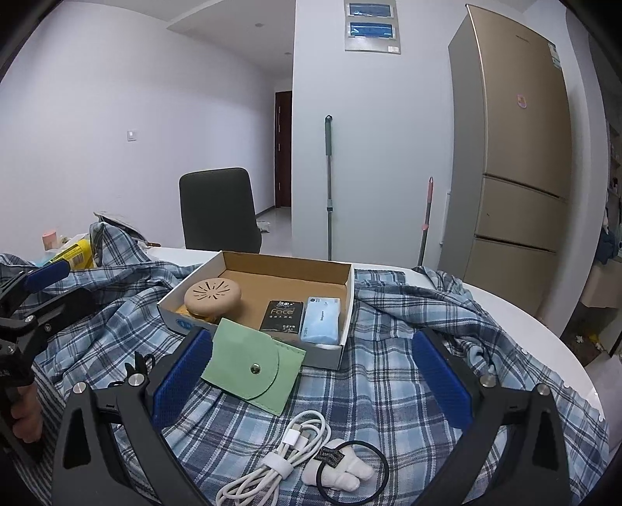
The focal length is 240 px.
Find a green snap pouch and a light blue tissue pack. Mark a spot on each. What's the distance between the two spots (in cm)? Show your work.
Green snap pouch: pixel (251, 366), depth ≈ 20.8 cm
Light blue tissue pack: pixel (320, 325), depth ≈ 26.6 cm
Offset in the image plane ≈ 7.3 cm
Depth offset = 26.6 − 20.8 = 5.8 cm
Straight-line distance = √(offset in the image plane² + depth offset²) = √(7.3² + 5.8²) = 9.3 cm
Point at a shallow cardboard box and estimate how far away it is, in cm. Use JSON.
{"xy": [266, 278], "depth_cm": 41.0}
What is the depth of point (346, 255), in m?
1.497
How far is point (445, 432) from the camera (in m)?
0.150
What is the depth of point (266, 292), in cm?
37.3
